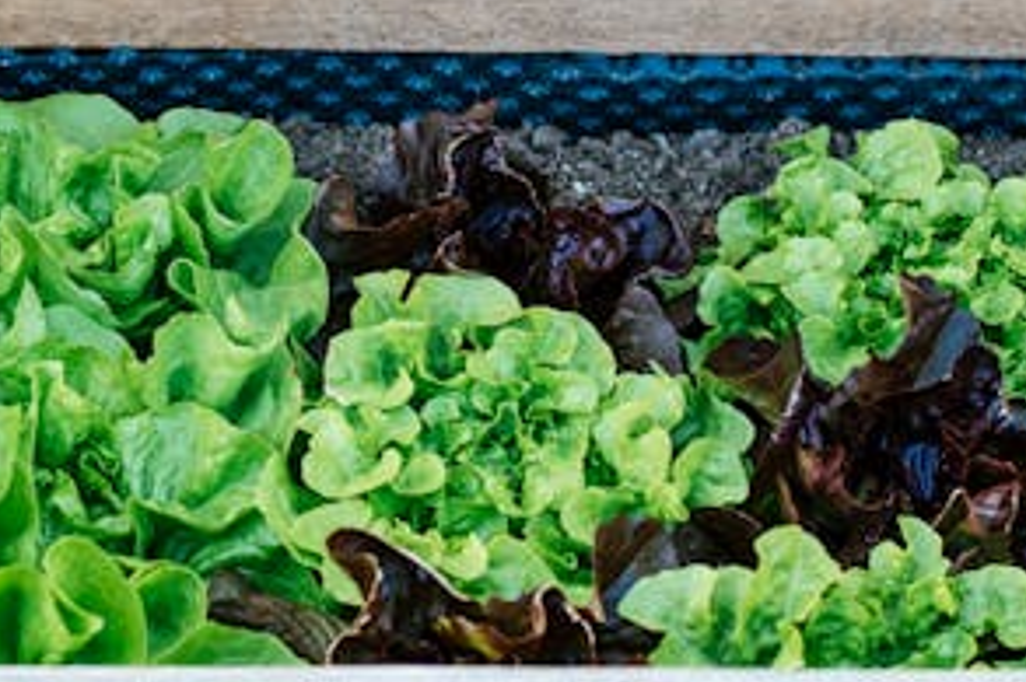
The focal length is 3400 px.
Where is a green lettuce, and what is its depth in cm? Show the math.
Position in the image: (498, 438)
Endpoints: (302, 417), (747, 463)
Span in the image = sqrt((747 - 302)**2 + (463 - 417)**2) = 447 px
Actual span ~ 21.0 cm
Depth = focal length * actual span / span in the image = 3400 * 21.0 / 447 = 159.7 cm
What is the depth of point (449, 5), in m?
1.78
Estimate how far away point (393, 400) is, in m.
1.58
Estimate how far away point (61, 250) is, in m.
1.65
